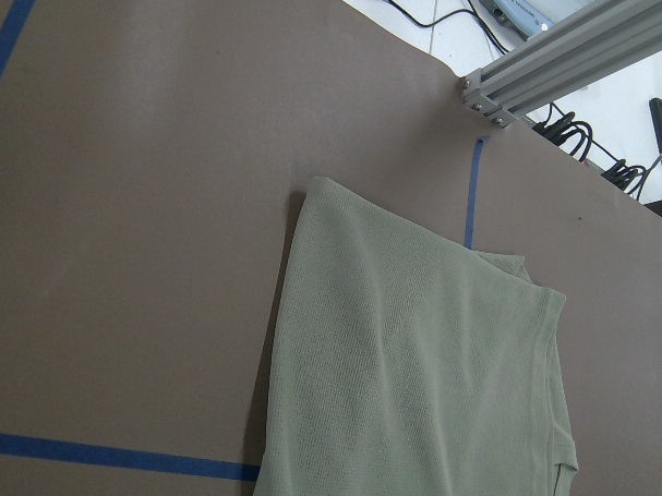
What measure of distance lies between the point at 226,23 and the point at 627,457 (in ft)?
2.03

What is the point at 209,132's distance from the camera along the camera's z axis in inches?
14.39

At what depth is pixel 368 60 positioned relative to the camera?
0.47 meters

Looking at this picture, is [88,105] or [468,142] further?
[468,142]

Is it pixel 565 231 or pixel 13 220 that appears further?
pixel 565 231

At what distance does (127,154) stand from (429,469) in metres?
0.33

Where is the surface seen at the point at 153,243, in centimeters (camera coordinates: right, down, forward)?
(-11.5, -0.3, 32.7)

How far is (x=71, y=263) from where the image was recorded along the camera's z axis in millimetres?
298

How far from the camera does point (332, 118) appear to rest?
1.415 ft

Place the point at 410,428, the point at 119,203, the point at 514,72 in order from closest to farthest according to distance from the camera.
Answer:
1. the point at 119,203
2. the point at 410,428
3. the point at 514,72

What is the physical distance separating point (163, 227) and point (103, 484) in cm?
15.6

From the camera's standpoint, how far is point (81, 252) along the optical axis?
0.993 ft

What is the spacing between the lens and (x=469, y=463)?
0.44 meters

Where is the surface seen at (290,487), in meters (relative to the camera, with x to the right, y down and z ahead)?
(-0.027, 0.161, 0.338)

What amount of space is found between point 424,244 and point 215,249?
0.635ft

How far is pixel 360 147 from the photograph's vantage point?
0.44 m

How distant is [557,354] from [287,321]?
324 mm

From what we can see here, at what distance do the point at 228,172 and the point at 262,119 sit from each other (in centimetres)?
5.6

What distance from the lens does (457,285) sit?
47.2 centimetres

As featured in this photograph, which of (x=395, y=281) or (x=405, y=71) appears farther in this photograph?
(x=405, y=71)

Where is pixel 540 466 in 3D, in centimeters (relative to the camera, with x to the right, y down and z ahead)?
(20.2, 21.0, 48.5)

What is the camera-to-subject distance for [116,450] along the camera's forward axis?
29.1 cm

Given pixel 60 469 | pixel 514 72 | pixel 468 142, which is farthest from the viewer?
pixel 468 142
